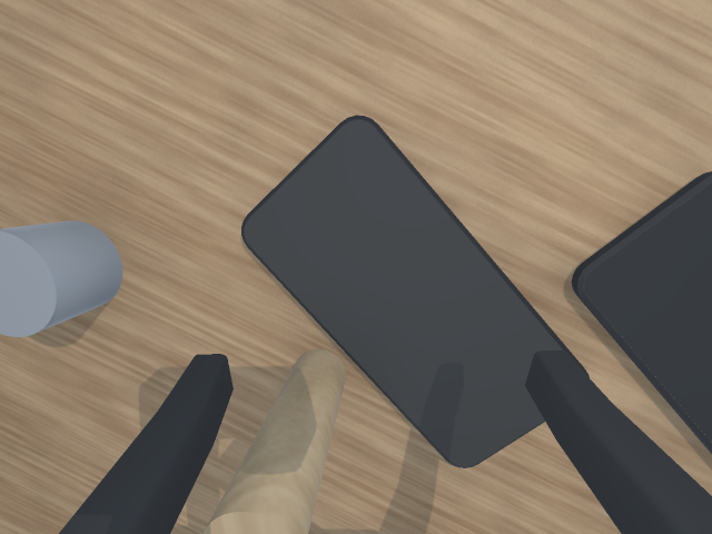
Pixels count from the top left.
- gripper pushed 6cm where it points... still short of the surface at (365, 362)?
- No.
- Which one is less far from the gripper tips: the surface at (295, 233) or the cylinder at (53, 275)?
- The surface at (295, 233).
- Aligning with the surface at (414, 78). Lateral correction? Vertical correction?
- 1.7cm right / 7.4cm up.
- Along the gripper's pointing direction, how far is the fingertip plane from the phone at (404, 292)?
- 5.2cm.
- Does the phone at (404, 292) lie left or right of the jaws?
- Right.
- Measure the sideways offset of the surface at (365, 362) from the jaws.
- 0.2cm left.
